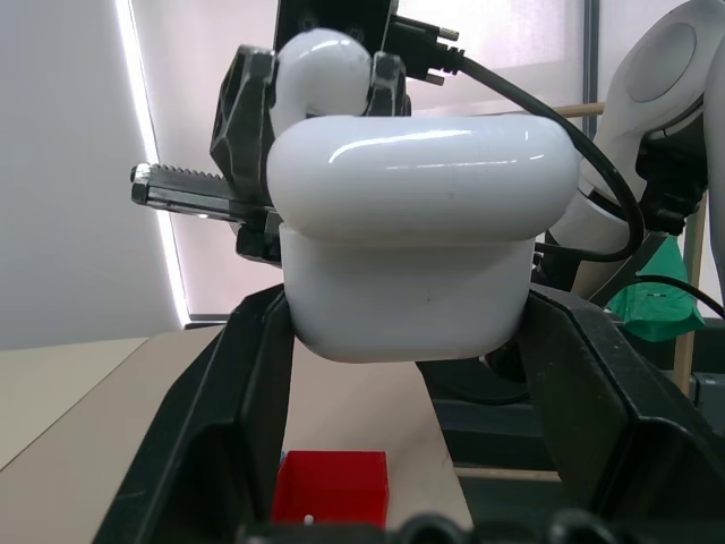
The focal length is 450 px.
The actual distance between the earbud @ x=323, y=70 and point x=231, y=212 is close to six centimetres.
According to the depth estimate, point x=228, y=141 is ten centimetres from the camera.
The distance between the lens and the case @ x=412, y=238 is seven centimetres.
